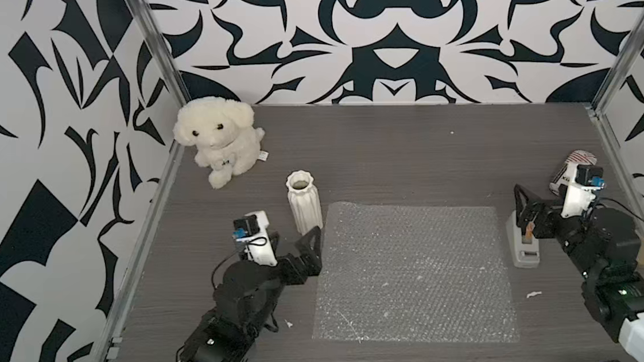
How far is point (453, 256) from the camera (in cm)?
94.1
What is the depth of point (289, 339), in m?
0.844
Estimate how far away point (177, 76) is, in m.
1.178
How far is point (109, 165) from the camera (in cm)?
92.8
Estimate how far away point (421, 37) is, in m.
1.107
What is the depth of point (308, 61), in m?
1.155
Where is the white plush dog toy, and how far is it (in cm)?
(223, 135), 94.9 cm
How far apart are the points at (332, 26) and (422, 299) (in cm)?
67.5
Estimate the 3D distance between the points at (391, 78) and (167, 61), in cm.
58.6
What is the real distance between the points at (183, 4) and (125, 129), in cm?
32.0
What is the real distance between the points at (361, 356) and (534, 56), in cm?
85.0
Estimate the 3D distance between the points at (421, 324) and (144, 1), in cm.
94.2
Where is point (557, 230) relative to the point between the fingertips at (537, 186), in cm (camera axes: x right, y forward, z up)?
-0.3, -9.5, -6.5
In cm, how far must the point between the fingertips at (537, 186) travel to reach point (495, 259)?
21.5
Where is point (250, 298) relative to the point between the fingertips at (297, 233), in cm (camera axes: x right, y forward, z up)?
-2.7, -20.8, -5.1
